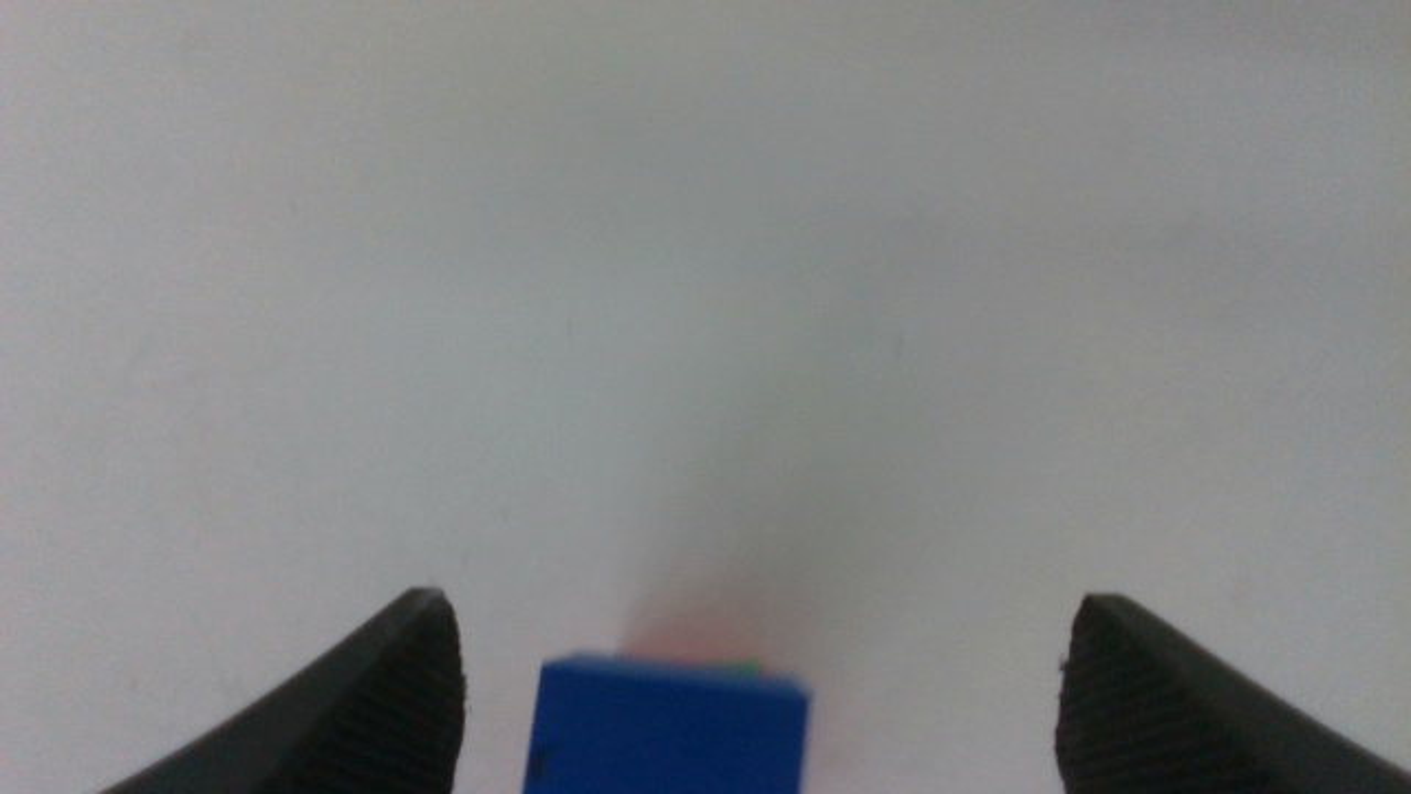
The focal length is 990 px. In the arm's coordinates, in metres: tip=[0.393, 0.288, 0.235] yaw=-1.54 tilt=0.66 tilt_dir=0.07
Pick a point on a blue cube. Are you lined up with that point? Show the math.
Blue cube: at (669, 722)
Spot straight below the gripper: (745, 693)
Error right in the picture ~ -0.016 m
Error up in the picture ~ -0.006 m
Picture right, in the arm's axes = (cos(yaw), sin(yaw)) = (cos(-1.54), sin(-1.54)) = (0.031, -1.000)
Picture up, in the arm's axes = (-sin(yaw), cos(yaw)) = (1.000, 0.031)
Move = error right * picture right + error up * picture up = -0.016 * (0.031, -1.000) + (-0.006) * (1.000, 0.031) = (-0.006, 0.016) m
Goal = tip + move = (0.393, 0.288) + (-0.006, 0.016) = (0.387, 0.304) m
Length of the move = sqrt((-0.006)**2 + 0.016**2) = 0.017 m
Lined up (within 0.02 m)? 0.017 < 0.02, so yes
